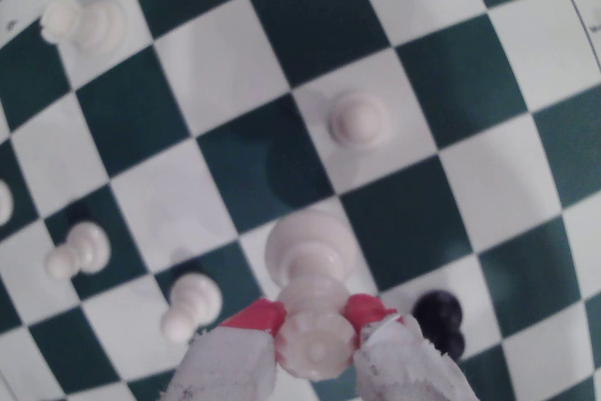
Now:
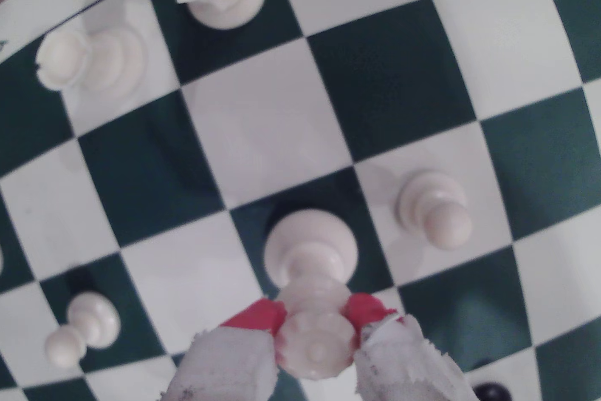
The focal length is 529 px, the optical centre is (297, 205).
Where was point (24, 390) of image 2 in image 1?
[29, 327]
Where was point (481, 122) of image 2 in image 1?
[395, 48]
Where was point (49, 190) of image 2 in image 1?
[52, 137]
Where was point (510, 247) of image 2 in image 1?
[436, 156]
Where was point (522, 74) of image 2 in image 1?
[431, 7]
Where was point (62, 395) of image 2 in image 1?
[62, 328]
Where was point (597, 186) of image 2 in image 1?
[515, 99]
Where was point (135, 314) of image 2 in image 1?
[123, 239]
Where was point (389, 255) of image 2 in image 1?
[328, 169]
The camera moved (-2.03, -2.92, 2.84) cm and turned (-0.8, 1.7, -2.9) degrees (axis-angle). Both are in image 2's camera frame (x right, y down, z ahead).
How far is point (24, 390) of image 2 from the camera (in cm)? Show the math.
Match in image 1: (29, 327)
Lens distortion: too large to triangulate
Depth by eye ≈ 17.0 cm
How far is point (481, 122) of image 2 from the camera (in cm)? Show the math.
Match in image 1: (395, 48)
Lens distortion: too large to triangulate
Depth by eye ≈ 13.6 cm
